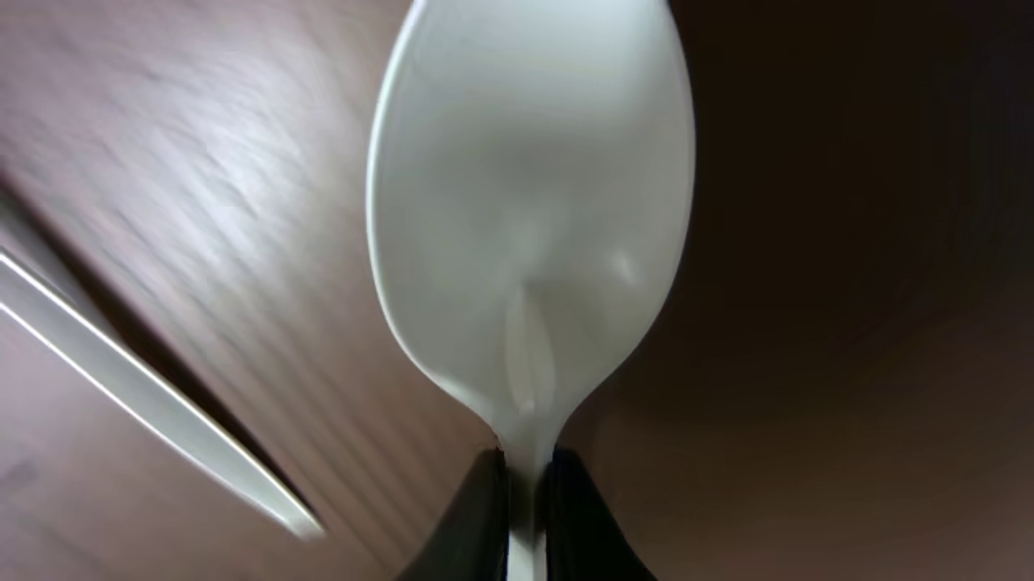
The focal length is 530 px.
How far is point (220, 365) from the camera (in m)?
0.11
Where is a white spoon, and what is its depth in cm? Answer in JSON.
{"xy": [529, 176], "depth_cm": 8.8}
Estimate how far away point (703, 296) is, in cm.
10.7
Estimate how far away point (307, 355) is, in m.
0.11
